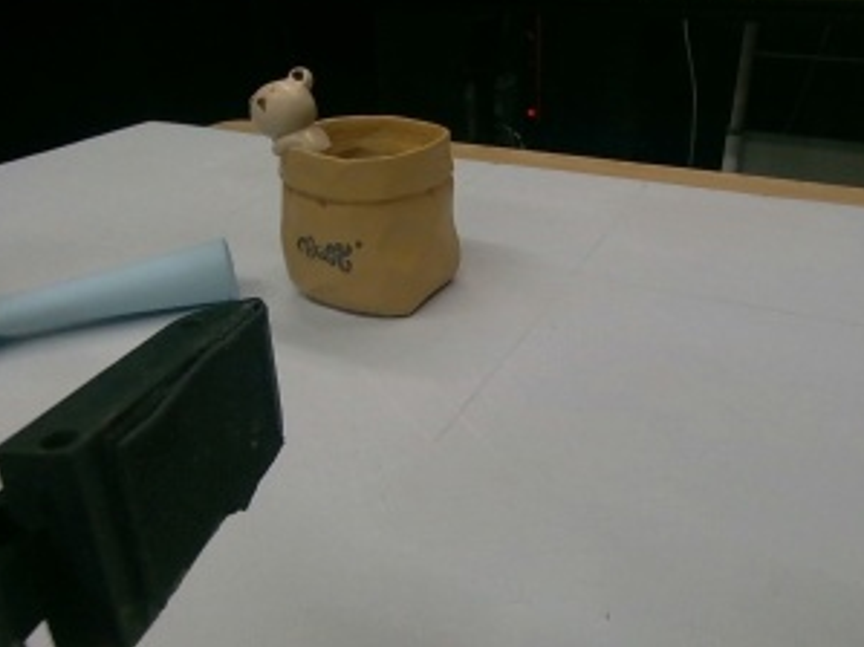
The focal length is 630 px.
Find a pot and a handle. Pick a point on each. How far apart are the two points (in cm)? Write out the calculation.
Pot: pixel (365, 215), depth ≈ 26.5 cm
Handle: pixel (76, 307), depth ≈ 28.5 cm
Offset in the image plane ≈ 14.3 cm
Depth offset = 28.5 - 26.5 = 2.0 cm
Straight-line distance = √(offset in the image plane² + depth offset²) = √(14.3² + 2.0²) = 14.4 cm
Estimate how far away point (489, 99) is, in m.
1.930
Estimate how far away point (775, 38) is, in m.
1.499
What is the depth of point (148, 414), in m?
0.062
